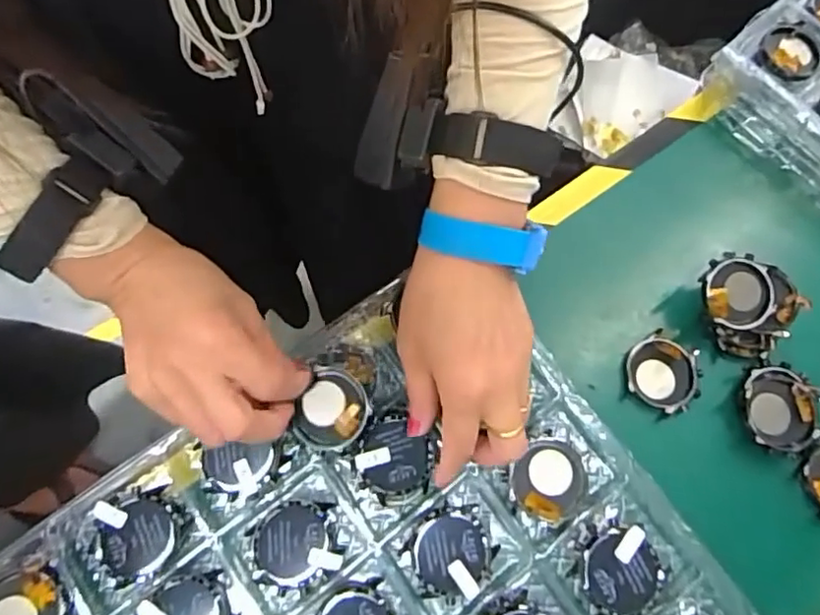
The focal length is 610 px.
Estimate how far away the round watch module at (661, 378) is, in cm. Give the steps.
Opposite edges: (660, 329), (660, 413)
Real size ≈ 5.6 cm
Size in the image = 413 - 329 = 84 px
Depth = focal length × real size / size in the image = 610 × 5.6 / 84 = 40.7 cm
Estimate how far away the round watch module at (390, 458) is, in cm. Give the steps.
Opposite edges: (394, 412), (393, 502)
Real size ≈ 5.3 cm
Size in the image = √((394 - 393)² + (502 - 412)²) = 90 px
Depth = focal length × real size / size in the image = 610 × 5.3 / 90 = 35.9 cm
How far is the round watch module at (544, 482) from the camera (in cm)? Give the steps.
Opposite edges: (550, 439), (551, 524)
Real size ≈ 5.0 cm
Size in the image = √((551 - 550)² + (524 - 439)²) = 85 px
Depth = focal length × real size / size in the image = 610 × 5.0 / 85 = 35.9 cm
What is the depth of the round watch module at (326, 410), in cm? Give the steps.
Opposite edges: (353, 377), (311, 445)
Real size ≈ 4.6 cm
Size in the image = √((353 - 311)² + (445 - 377)²) = 80 px
Depth = focal length × real size / size in the image = 610 × 4.6 / 80 = 35.1 cm
